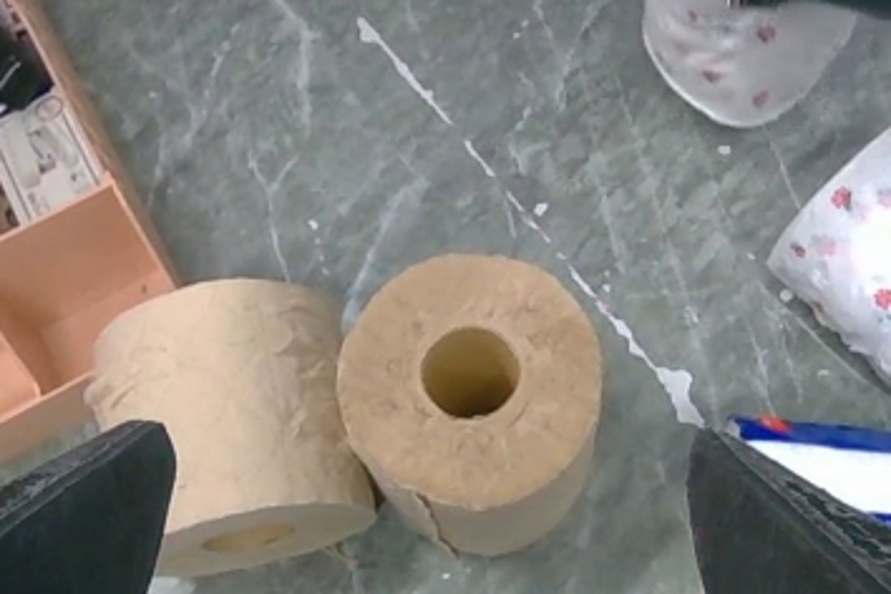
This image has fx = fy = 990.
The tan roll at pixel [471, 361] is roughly 10.7 centimetres across.
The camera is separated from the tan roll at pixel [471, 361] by 43.4 centimetres.
